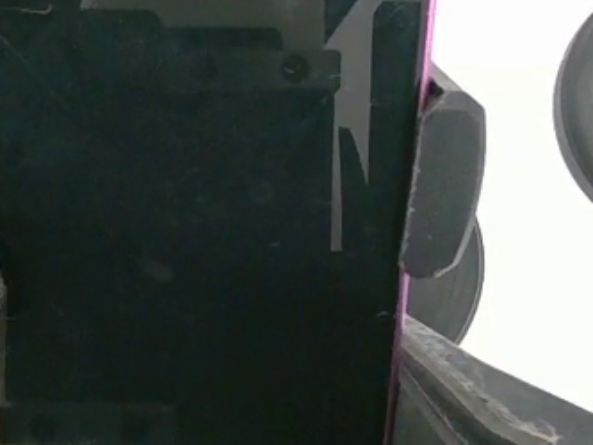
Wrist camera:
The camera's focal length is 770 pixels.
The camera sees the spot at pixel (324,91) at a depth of 9.7 centimeters.
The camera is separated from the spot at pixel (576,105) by 31.3 centimeters.
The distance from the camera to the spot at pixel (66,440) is 10.8 centimeters.
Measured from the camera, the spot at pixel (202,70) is 9.4 centimeters away.
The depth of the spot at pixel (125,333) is 10.4 centimeters.
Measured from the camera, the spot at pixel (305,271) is 10.5 centimeters away.
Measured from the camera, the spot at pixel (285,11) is 9.3 centimeters away.
